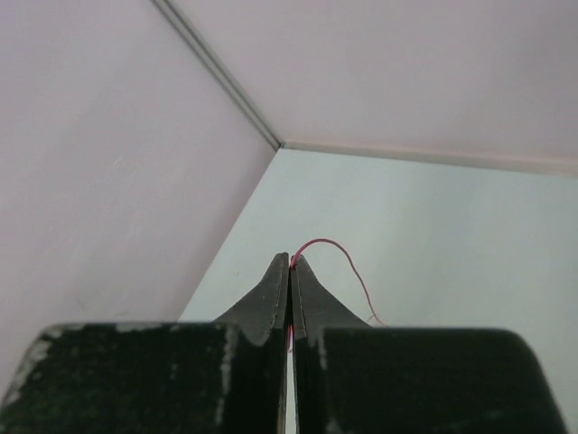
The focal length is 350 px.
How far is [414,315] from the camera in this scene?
1.972 ft

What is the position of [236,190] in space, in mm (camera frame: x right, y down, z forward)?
(-159, -81, 992)

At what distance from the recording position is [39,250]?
665mm

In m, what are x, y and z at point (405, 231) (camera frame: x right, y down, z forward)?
(0.221, 0.023, 0.690)

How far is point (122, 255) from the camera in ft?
2.580

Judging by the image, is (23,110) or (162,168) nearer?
(23,110)

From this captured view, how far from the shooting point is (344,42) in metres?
0.610

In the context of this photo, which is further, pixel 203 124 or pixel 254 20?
pixel 203 124

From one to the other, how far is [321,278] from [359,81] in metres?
0.397

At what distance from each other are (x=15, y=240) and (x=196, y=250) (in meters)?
0.390

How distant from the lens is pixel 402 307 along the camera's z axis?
2.028 feet

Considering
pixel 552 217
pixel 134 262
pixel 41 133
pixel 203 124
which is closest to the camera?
pixel 552 217

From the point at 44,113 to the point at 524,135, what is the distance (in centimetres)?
84.4

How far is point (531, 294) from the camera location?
1.739 feet

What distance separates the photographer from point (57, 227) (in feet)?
2.229

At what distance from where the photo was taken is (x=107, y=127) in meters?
0.710

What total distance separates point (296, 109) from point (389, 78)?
0.934 feet

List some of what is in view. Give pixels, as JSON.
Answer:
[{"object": "red cable", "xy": [322, 240]}]
